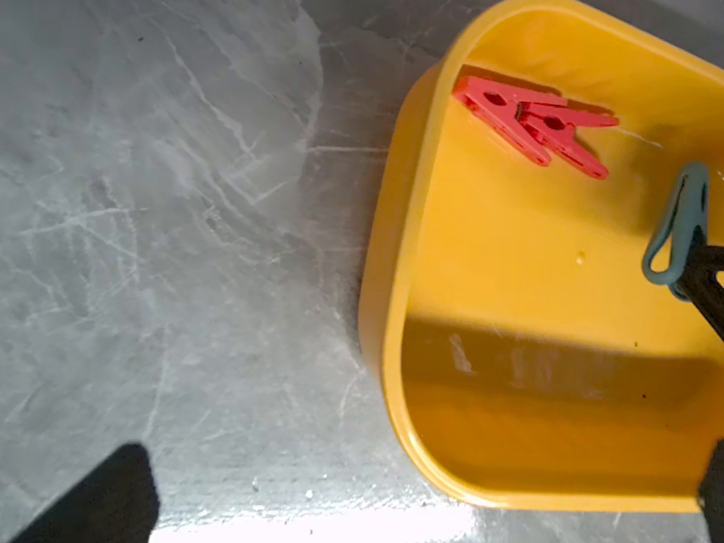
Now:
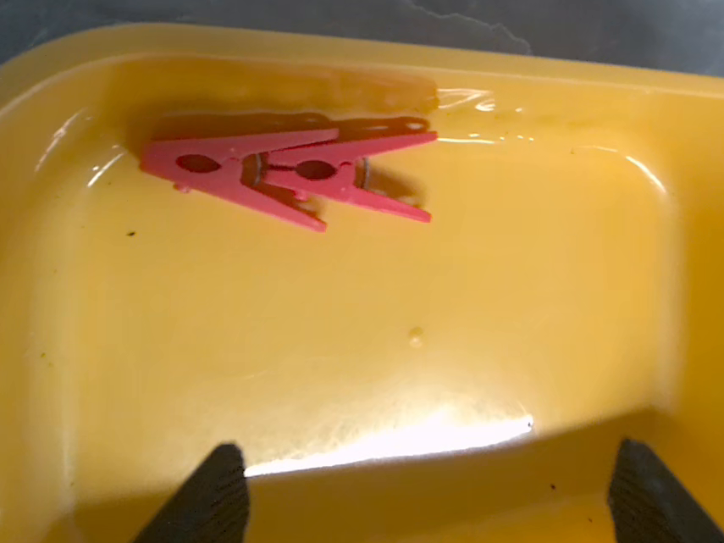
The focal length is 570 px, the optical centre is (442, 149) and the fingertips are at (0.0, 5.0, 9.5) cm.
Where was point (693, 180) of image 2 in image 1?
out of view
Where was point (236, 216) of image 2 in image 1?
[503, 140]
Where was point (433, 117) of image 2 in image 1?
[618, 110]
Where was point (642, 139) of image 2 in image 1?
out of view
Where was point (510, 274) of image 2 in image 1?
[638, 232]
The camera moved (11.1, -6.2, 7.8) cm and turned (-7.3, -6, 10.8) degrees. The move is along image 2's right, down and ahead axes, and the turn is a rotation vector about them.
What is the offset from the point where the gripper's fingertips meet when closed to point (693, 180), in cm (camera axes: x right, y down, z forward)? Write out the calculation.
Same point in image 1: out of view, so can't triangulate
Estimated depth ~ 21.7 cm
Right of the camera = (x - centre x) * depth / focal length = (693 - 442) * 21.7 / 570 = 9.6 cm
Down from the camera = (y - centre y) * depth / focal length = (180 - 149) * 21.7 / 570 = 1.2 cm
Offset = (right, down, depth) - fingertips = (9.6, 1.2, 21.7) - (0.0, 5.0, 9.5) = (9.6, -3.8, 12.2) cm
If I closed now, would that point be between the fingertips? no
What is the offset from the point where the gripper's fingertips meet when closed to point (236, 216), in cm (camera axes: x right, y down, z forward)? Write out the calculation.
Same point in image 1: (503, 140)
Lens distortion: small
Without the rotation = (503, 140) rotated by (7.3, 6, -10.8) degrees = (555, 49)
Parallax in x = 555 - 236 = 319 px
Pixels from centre = 555 - 442 = 113 px
Depth = (focal length * move right - pixels from centre * move ahead) / parallax = (570 * 11.1 - 113 * 7.8) / 319 = (6327 - 881.4) / 319 = 5445.6 / 319 = 17.1 cm
Right of the camera = (x - centre x) * depth / focal length = (236 - 442) * 17.1 / 570 = -6.2 cm
Down from the camera = (y - centre y) * depth / focal length = (216 - 149) * 17.1 / 570 = 2.0 cm
Offset = (right, down, depth) - fingertips = (-6.2, 2.0, 17.1) - (0.0, 5.0, 9.5) = (-6.2, -3.0, 7.6) cm
If I closed now, would that point be between the fingertips? no
